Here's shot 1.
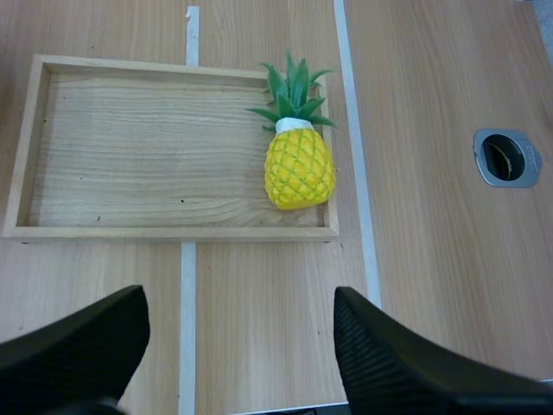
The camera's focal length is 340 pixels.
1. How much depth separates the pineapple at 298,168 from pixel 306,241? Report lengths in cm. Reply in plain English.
The depth gap between the pineapple at 298,168 and the farther pixel 306,241 is 4.8 centimetres.
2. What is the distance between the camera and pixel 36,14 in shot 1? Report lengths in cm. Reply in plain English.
Relative to the camera, pixel 36,14 in shot 1 sits at a depth of 32.0 centimetres.
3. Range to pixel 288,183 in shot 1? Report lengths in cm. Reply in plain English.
From the look of it, pixel 288,183 in shot 1 is 25.5 centimetres from the camera.
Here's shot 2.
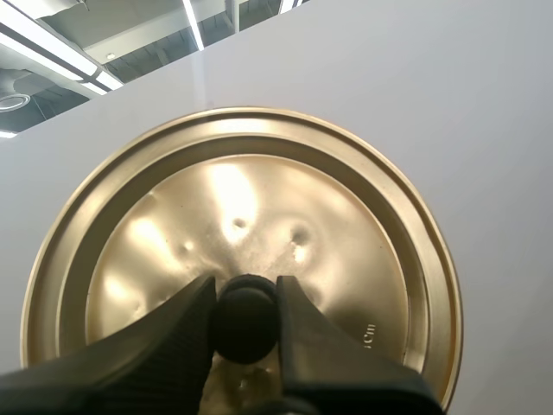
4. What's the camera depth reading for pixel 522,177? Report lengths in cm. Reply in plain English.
The depth of pixel 522,177 is 40.8 centimetres.
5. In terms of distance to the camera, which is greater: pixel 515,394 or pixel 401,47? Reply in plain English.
Of the pair pixel 515,394 and pixel 401,47, the one farther out is pixel 515,394.
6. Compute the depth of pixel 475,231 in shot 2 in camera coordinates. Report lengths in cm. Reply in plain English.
Pixel 475,231 in shot 2 has a depth from the camera of 41.4 centimetres.
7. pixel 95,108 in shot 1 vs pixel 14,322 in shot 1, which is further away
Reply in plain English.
Seen from the camera, of pixel 95,108 in shot 1 and pixel 14,322 in shot 1 the further one is pixel 95,108 in shot 1.
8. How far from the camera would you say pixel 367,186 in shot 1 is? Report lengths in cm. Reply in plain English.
In camera coordinates, pixel 367,186 in shot 1 has a depth of 33.3 centimetres.
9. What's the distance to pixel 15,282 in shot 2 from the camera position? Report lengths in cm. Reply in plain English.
In camera coordinates, pixel 15,282 in shot 2 has a depth of 33.4 centimetres.
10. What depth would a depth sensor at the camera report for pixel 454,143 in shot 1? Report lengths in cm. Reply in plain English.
The distance between the camera and pixel 454,143 in shot 1 comes out to 36.4 centimetres.
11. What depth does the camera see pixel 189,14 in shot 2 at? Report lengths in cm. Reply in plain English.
Pixel 189,14 in shot 2 is at a depth of 132.8 centimetres.
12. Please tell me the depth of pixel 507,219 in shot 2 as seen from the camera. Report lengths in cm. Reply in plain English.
Pixel 507,219 in shot 2 appears at a camera distance of 41.7 centimetres.
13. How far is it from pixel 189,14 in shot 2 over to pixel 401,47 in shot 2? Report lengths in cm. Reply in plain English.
The 3D distance between pixel 189,14 in shot 2 and pixel 401,47 in shot 2 comes to 122.5 centimetres.
